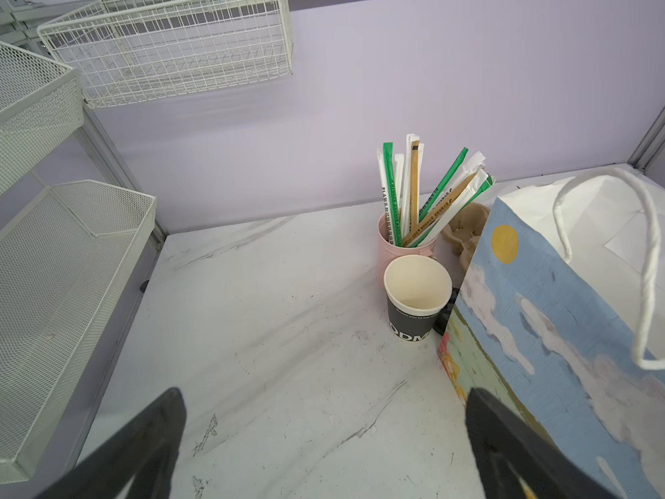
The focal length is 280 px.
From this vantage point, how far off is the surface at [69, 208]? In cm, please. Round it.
43 centimeters
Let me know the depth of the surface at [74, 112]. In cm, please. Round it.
33 centimeters
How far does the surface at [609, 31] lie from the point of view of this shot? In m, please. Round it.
0.52 meters
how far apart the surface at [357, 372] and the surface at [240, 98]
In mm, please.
493 millimeters
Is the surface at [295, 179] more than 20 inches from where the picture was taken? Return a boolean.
true
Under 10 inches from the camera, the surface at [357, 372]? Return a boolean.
false
